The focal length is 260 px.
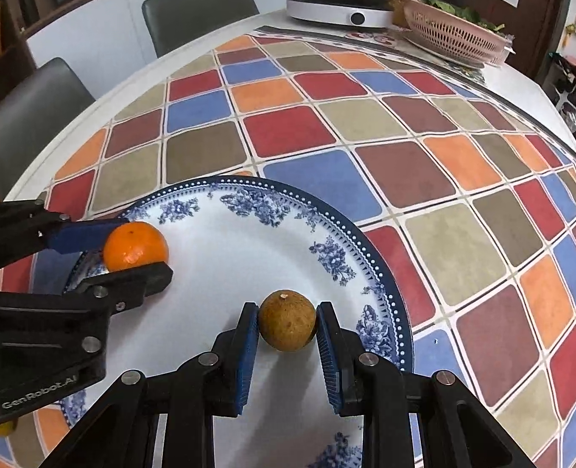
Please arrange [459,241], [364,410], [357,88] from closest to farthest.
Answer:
[364,410] → [459,241] → [357,88]

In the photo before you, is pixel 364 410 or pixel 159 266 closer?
pixel 364 410

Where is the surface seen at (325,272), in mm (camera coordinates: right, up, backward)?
(20, -21, -140)

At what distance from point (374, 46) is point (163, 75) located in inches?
13.92

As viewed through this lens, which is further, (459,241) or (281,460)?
(459,241)

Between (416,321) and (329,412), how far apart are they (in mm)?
70

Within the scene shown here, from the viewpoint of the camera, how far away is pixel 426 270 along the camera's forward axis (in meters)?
0.147

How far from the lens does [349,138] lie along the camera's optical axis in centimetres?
21.0

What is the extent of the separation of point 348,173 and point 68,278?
0.219m

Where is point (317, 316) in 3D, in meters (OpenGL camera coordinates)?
(0.013, -0.036, -0.110)

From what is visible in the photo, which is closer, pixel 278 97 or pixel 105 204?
pixel 105 204

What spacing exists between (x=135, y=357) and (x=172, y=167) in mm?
150

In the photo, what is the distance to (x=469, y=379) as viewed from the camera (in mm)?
109

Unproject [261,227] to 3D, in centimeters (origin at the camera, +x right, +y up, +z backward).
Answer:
(-1.6, 0.4, -15.7)

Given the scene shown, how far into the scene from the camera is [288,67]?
0.961 ft

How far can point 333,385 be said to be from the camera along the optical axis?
71mm

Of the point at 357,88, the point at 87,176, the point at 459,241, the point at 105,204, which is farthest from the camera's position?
the point at 357,88

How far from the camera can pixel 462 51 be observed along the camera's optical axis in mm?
310

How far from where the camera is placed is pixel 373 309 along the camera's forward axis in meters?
0.124

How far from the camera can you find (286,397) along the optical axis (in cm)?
11.0

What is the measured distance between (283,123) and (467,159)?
0.589 feet

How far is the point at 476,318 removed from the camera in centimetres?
12.8

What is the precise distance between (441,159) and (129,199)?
0.270 meters
